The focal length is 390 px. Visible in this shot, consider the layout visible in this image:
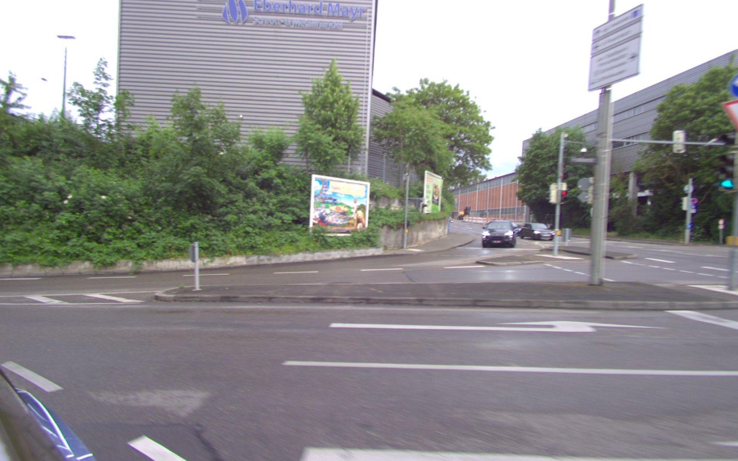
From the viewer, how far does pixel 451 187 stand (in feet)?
132

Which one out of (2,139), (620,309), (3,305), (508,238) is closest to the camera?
(620,309)

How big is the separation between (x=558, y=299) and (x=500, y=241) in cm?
1756

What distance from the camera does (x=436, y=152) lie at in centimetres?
2599

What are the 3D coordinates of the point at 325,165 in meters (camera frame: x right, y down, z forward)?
(-2.32, -3.39, 20.79)

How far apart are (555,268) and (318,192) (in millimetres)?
10608

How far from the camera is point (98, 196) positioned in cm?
1512

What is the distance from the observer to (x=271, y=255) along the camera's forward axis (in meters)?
16.6

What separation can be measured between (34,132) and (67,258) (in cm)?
963

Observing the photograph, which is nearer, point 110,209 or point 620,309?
point 620,309

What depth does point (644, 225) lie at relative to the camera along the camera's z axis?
144 ft

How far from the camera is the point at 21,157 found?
18251 mm

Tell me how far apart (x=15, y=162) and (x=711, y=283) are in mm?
26060

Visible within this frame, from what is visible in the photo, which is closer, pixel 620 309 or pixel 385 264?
pixel 620 309

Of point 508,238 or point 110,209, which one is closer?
point 110,209

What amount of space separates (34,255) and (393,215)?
1688 cm

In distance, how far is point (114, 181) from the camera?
15.8 metres

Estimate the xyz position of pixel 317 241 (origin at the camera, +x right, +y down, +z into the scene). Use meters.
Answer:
(-2.39, 0.52, 18.25)

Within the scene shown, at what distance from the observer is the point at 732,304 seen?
23.5ft

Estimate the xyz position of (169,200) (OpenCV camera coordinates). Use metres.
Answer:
(-8.16, -1.21, 15.87)

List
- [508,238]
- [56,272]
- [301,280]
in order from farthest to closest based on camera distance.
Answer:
1. [508,238]
2. [56,272]
3. [301,280]

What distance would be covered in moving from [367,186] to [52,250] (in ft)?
44.7

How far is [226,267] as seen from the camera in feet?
51.1
